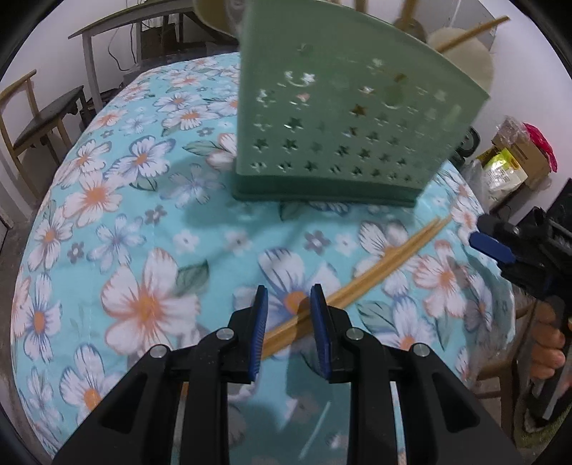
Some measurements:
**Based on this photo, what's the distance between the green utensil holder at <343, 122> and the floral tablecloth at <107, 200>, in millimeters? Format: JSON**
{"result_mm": 190}

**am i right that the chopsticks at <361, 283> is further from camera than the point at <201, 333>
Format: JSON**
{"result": true}

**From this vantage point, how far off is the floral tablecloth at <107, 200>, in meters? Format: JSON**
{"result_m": 0.137}

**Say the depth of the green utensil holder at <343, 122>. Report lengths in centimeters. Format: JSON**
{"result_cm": 12.0}

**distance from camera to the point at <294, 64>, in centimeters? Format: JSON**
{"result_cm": 8.5}

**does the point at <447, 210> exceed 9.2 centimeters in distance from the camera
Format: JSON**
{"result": true}

